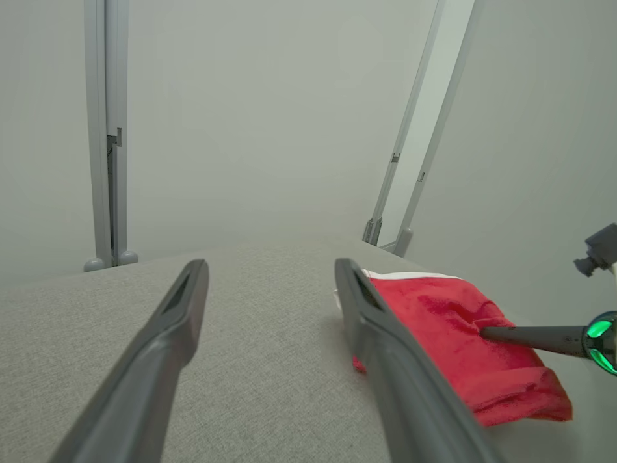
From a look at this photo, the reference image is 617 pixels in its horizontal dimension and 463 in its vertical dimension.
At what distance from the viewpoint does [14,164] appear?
18.00 inches

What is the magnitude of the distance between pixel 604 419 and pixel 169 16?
827mm

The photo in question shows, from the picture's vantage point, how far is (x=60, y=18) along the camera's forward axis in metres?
0.45

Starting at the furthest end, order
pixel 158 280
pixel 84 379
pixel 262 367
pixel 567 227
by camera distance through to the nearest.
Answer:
pixel 567 227 > pixel 158 280 > pixel 262 367 > pixel 84 379

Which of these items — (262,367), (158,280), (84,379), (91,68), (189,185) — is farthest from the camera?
(189,185)

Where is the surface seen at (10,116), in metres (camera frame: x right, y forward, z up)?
(-0.449, 0.435, 0.177)

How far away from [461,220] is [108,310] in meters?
1.04

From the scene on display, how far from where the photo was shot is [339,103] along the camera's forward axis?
950 mm

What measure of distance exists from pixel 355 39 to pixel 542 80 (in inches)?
19.60

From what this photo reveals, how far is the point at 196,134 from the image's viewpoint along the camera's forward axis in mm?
679

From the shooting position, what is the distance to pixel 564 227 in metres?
0.87

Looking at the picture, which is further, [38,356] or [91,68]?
[91,68]

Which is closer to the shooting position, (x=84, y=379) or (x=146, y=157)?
(x=84, y=379)

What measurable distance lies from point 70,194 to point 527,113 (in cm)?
111.4

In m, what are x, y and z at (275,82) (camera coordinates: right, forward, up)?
(-0.080, 0.771, 0.354)

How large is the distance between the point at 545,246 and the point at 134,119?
3.433ft

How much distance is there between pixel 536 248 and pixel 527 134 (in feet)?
1.03

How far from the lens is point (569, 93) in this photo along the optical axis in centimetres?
83.9

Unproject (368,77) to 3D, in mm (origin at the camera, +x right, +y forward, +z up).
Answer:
(179, 993, 463)

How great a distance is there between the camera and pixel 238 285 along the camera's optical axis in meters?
0.38

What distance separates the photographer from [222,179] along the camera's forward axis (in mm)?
767

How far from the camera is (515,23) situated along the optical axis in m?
0.91

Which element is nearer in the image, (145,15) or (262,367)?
(262,367)
